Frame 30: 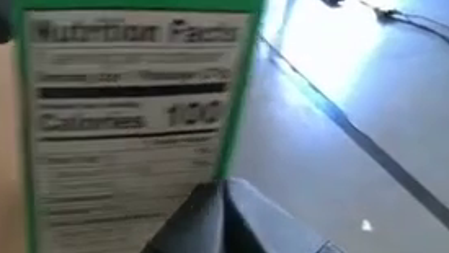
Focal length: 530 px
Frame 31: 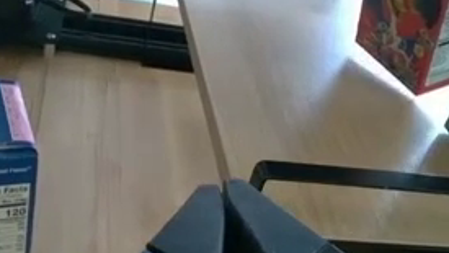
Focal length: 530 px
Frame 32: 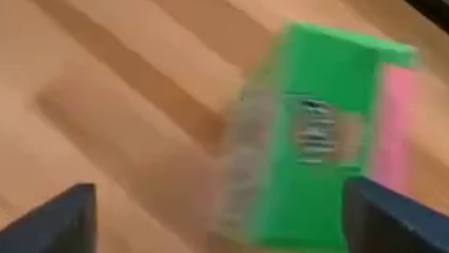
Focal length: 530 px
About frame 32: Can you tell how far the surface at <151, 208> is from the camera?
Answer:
0.271 m.
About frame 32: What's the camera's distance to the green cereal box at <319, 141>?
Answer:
0.163 m.
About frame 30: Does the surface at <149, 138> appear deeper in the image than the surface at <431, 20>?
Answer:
No.
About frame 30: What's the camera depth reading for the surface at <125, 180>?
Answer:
0.103 m.
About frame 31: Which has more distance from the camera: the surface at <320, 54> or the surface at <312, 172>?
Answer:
The surface at <320, 54>.
